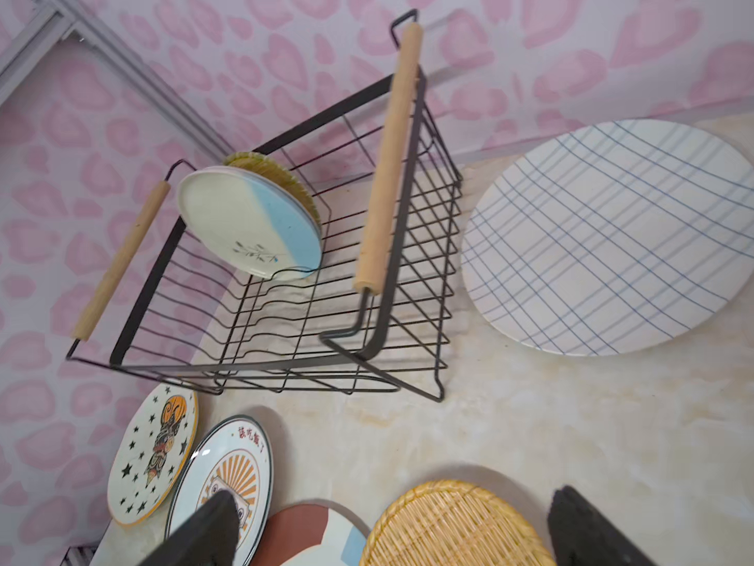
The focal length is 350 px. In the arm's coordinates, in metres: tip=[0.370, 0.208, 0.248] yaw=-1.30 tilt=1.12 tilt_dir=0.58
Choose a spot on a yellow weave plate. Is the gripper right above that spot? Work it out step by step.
Yellow weave plate: at (456, 558)
Spot straight below the gripper: (555, 531)
Offset right in the picture ≈ -0.078 m
Offset up in the picture ≈ -0.017 m
Picture right, in the arm's axes = (cos(yaw), sin(yaw)) = (cos(-1.30), sin(-1.30)) = (0.267, -0.964)
Picture up, in the arm's axes = (-sin(yaw), cos(yaw)) = (0.964, 0.267)
Move = offset right × picture right + offset up × picture up = -0.078 × (0.267, -0.964) + (-0.017) × (0.964, 0.267) = (-0.037, 0.071) m
Target = tip + move = (0.370, 0.208) + (-0.037, 0.071) = (0.333, 0.279) m
Distance to move = √((-0.037)² + 0.071²) = 0.080 m
Lined up (within 0.02 m)? 0.080 ≥ 0.02, so no
